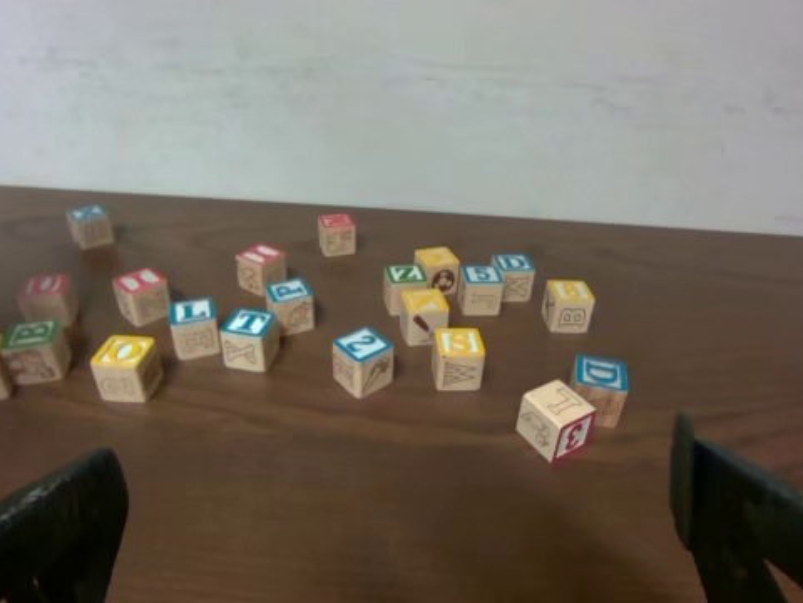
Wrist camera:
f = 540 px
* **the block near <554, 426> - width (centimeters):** 4.5
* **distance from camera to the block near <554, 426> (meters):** 0.294
